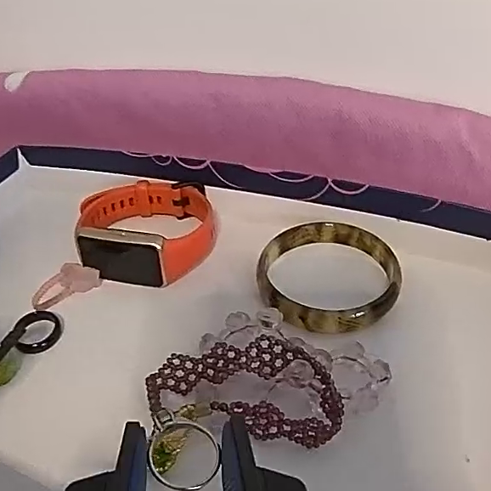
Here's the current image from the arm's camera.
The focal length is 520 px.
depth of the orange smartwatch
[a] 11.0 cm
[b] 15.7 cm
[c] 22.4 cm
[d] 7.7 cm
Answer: [c] 22.4 cm
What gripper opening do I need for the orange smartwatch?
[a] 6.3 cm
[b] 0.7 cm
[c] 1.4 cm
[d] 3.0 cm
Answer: [a] 6.3 cm
